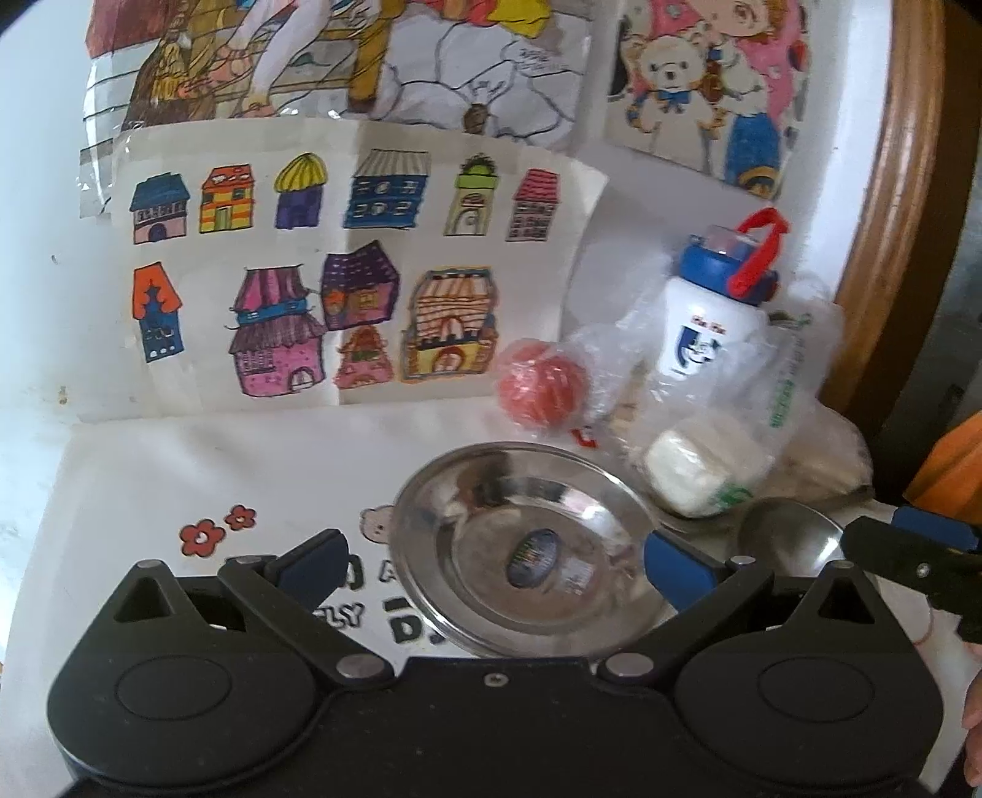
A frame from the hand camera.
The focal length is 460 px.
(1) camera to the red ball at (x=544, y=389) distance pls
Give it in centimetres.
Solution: Around 35.5 centimetres.
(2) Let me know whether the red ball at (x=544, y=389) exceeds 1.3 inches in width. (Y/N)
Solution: Y.
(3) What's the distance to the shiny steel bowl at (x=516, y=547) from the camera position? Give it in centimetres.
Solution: Around 28.0 centimetres.
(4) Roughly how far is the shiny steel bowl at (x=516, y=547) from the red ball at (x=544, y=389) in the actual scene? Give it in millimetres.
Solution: Around 131 millimetres.
